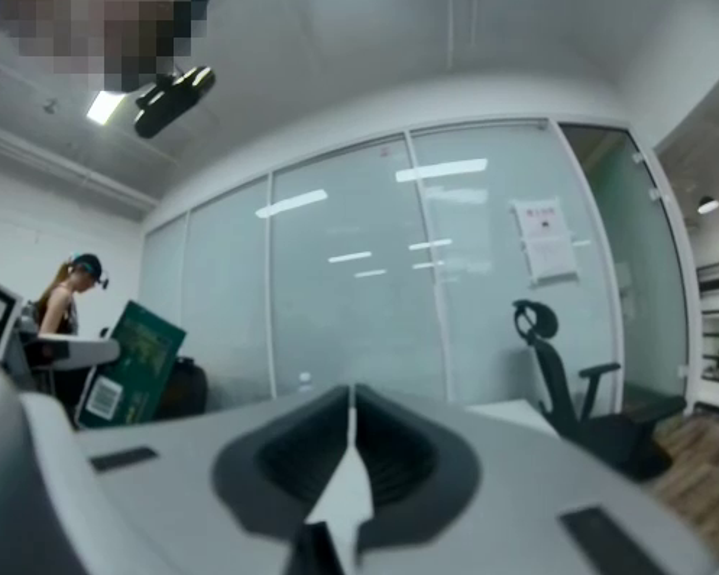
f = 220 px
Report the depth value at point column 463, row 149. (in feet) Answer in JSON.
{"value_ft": 4}
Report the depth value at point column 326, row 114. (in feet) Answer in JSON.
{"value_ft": 5}
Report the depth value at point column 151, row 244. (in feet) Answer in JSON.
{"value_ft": 7}
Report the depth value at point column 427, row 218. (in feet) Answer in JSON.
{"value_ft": 4}
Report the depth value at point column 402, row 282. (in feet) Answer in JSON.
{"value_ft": 4}
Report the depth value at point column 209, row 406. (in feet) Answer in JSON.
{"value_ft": 5}
